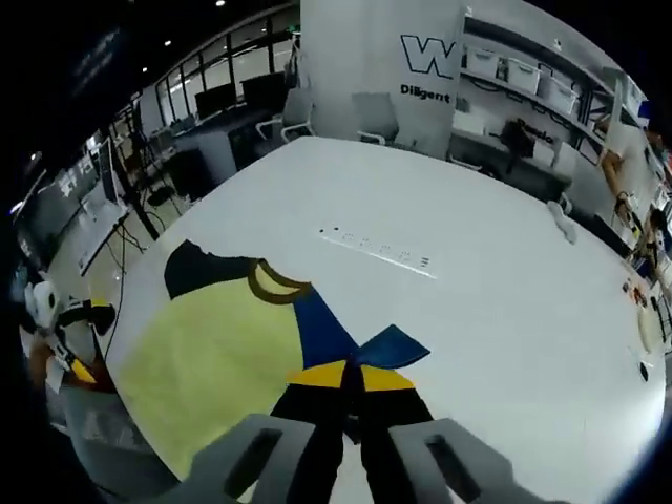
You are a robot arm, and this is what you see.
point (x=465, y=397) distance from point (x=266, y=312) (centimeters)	34.8
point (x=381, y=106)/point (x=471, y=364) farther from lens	point (x=381, y=106)
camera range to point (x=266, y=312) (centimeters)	34.8
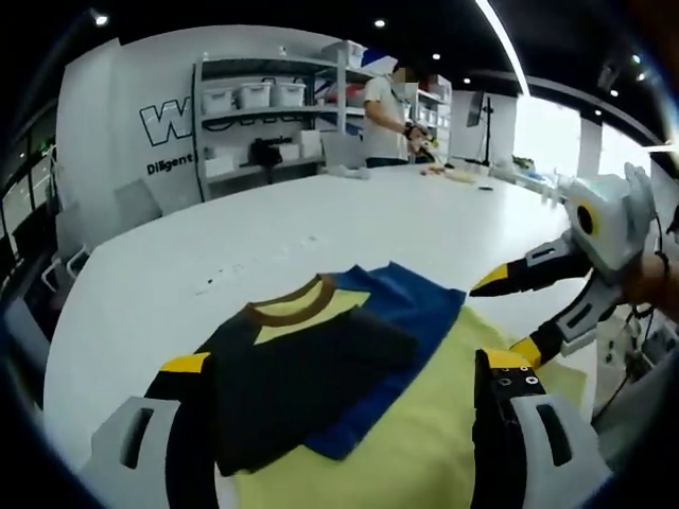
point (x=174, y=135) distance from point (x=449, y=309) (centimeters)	263.1
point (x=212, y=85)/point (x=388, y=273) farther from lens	point (x=212, y=85)
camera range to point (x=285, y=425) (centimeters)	15.1
